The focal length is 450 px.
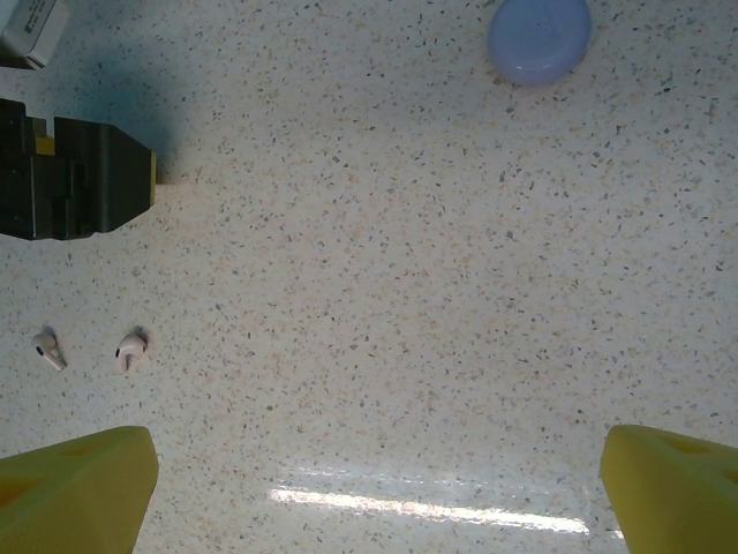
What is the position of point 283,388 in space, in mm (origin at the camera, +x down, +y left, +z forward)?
(68, 55, 286)

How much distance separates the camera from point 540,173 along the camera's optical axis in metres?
0.240

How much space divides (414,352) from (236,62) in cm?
21.8

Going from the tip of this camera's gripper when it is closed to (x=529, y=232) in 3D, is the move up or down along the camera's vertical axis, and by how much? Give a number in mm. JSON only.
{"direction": "up", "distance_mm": 61}

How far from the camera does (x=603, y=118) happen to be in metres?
0.230

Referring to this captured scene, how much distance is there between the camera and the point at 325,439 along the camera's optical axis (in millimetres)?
278

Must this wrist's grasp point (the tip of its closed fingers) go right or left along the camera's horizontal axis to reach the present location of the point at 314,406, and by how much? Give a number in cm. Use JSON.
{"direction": "left", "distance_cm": 3.6}

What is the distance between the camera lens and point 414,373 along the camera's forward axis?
261mm

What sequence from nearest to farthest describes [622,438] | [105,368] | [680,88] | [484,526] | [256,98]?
1. [622,438]
2. [680,88]
3. [484,526]
4. [256,98]
5. [105,368]

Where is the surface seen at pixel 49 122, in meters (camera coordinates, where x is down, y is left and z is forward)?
(-0.122, 0.246, 0.342)

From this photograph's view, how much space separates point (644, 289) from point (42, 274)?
0.411 meters

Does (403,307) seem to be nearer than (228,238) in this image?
Yes

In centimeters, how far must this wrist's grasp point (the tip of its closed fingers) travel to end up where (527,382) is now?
17.3

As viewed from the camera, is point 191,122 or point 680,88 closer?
point 680,88

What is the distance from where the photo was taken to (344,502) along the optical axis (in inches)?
10.82

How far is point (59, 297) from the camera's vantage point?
0.341 metres

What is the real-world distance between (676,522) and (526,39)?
0.220 meters

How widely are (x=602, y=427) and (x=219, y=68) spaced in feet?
1.035

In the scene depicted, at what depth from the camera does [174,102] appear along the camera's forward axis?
1.009ft

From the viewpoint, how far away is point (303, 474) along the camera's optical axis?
283 millimetres

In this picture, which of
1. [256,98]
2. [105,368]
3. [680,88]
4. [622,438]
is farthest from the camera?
[105,368]

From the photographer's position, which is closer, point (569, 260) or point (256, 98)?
point (569, 260)

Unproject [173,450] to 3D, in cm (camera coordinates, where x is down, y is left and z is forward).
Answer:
(11.8, 13.7, 31.2)

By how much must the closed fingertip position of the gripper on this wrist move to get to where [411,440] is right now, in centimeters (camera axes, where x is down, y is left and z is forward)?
(5.8, -2.2, 16.9)

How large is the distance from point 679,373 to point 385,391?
0.500ft

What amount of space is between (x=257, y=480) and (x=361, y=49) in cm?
27.8

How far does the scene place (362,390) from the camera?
270 millimetres
